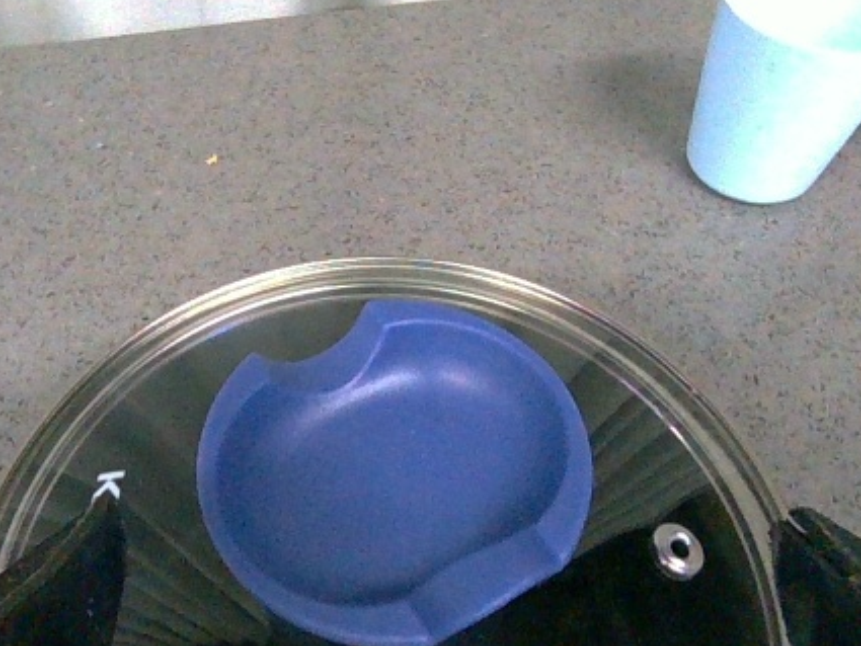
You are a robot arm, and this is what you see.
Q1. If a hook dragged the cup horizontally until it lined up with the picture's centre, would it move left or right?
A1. left

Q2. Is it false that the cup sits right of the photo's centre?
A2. no

